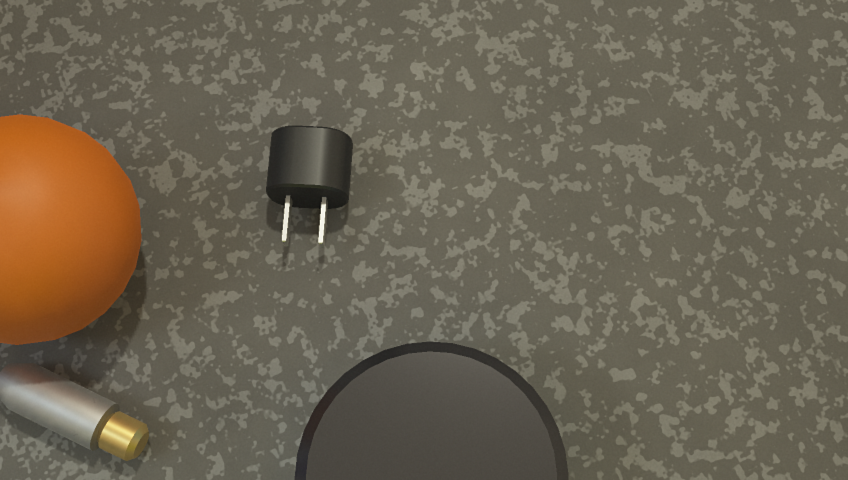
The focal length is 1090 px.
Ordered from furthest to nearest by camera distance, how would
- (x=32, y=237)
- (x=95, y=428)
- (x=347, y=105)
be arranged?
(x=347, y=105) > (x=95, y=428) > (x=32, y=237)

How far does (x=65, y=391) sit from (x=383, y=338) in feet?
0.354

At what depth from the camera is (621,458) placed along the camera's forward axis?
0.368 metres

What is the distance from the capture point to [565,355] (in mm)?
378

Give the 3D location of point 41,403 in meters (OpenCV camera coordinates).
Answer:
(-0.126, 0.054, 0.358)

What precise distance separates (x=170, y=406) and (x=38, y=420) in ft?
0.141

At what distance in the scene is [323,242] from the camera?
377 mm

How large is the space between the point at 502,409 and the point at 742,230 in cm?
11.8

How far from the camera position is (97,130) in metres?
0.404

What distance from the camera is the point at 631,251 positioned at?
0.389m

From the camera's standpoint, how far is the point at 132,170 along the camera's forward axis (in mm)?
400

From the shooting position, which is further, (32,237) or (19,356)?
(19,356)

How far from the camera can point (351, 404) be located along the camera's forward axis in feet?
1.113

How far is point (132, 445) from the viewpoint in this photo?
35.7cm

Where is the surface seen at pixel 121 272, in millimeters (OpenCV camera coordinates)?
(-98, 10, 350)

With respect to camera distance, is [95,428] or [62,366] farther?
[62,366]

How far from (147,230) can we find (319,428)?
10.7 cm

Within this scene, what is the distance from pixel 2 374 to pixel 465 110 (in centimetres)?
18.7

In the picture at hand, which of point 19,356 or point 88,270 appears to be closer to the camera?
point 88,270

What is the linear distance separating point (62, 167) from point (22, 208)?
0.059 feet

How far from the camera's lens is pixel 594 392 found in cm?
37.4

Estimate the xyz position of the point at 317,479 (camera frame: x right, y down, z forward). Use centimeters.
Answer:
(-3.3, 7.3, 33.3)

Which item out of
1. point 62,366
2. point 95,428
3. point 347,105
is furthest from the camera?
point 347,105
